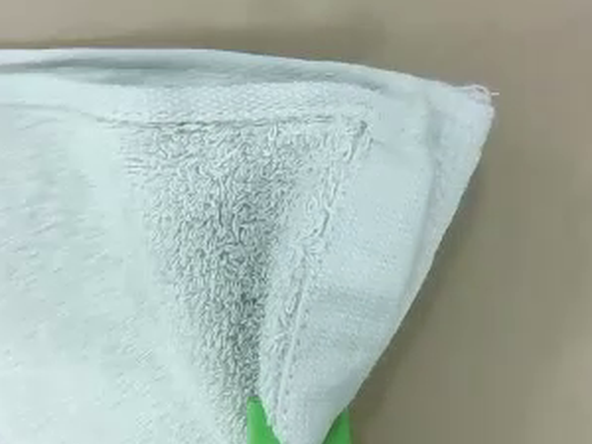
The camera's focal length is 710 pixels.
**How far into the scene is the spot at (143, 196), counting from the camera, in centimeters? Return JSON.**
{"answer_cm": 15}

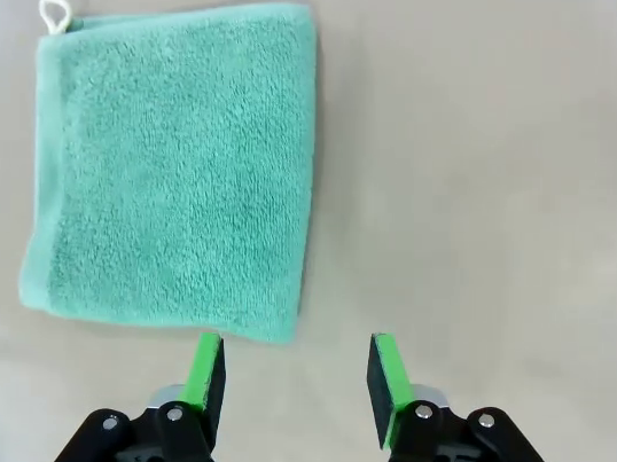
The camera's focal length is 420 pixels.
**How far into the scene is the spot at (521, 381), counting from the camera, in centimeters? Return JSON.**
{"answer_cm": 24}

